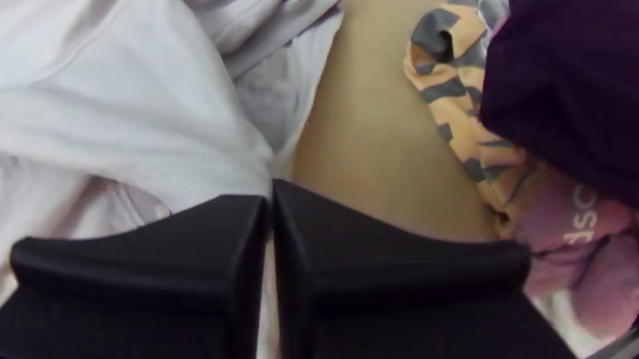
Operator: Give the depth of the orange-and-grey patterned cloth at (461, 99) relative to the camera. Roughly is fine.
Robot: 0.22 m
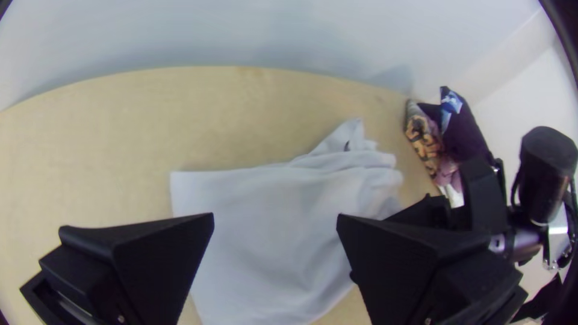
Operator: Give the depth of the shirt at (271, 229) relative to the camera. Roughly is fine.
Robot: 0.23 m
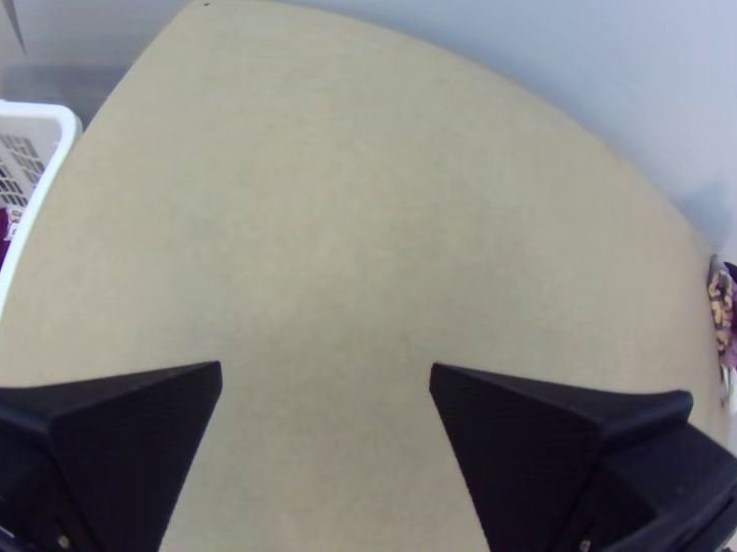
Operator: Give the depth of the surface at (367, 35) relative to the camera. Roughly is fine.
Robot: 0.33 m
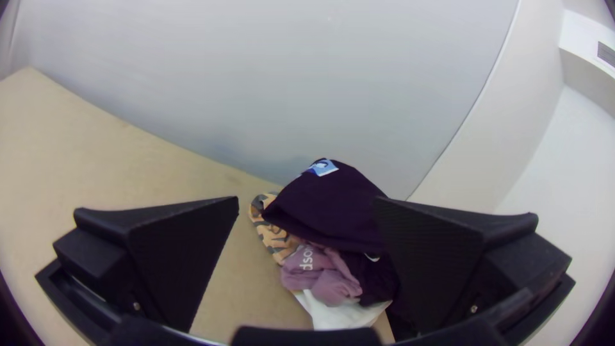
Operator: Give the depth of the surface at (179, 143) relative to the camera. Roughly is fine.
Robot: 0.48 m
